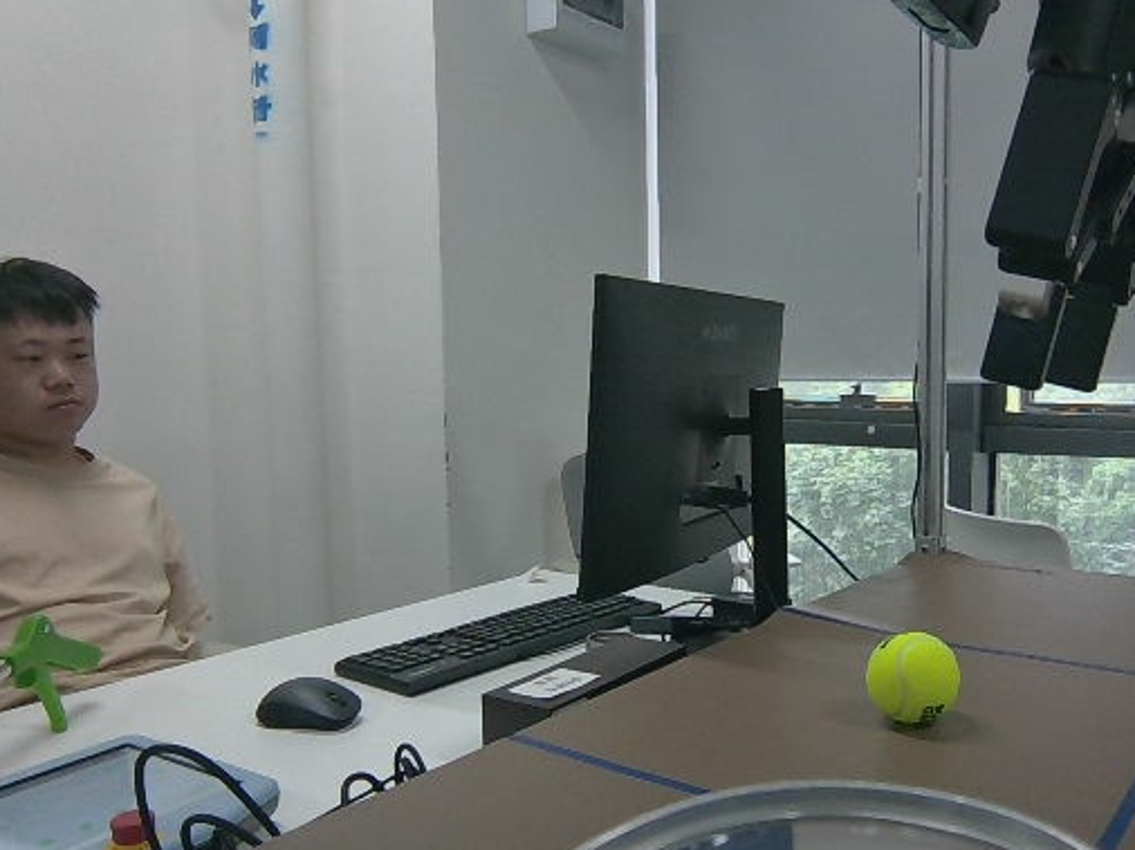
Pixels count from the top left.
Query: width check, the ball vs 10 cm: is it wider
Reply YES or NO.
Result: NO.
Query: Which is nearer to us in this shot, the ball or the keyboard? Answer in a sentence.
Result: Between the ball and the keyboard, the lens is nearest to the ball.
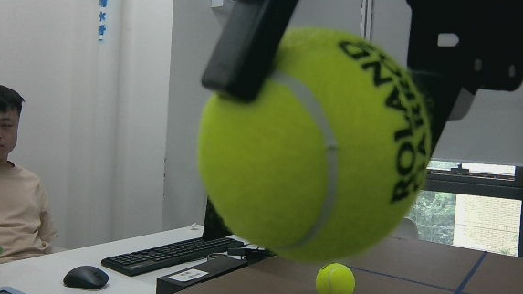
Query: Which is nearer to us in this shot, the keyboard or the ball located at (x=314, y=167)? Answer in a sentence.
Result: Between the keyboard and the ball located at (x=314, y=167), the lens is nearest to the ball.
